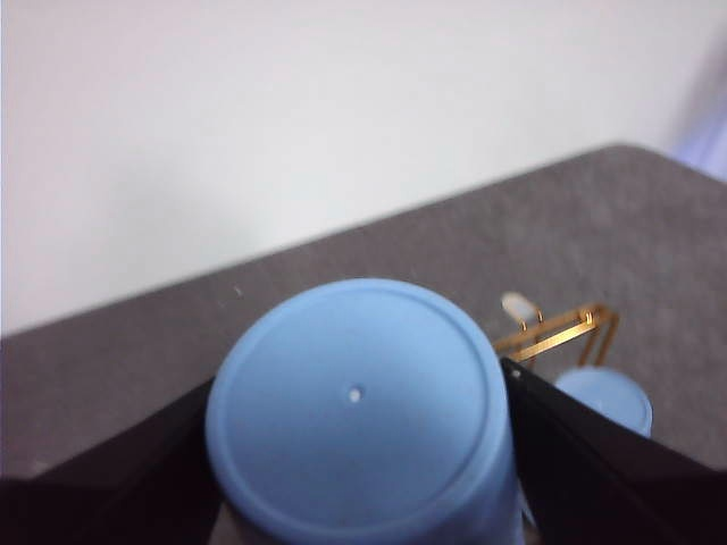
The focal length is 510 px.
- closer to viewer pixel column 484, row 198 vs pixel column 2, row 344: pixel column 2, row 344
- camera-to-pixel column 676, row 437 distance: 47.0 centimetres
- front-most of pixel column 598, row 276, pixel column 8, row 317: pixel column 8, row 317
- sensor-to-pixel column 642, row 256 distance: 68.6 centimetres
- lens-to-pixel column 598, row 481 distance: 8.6 centimetres
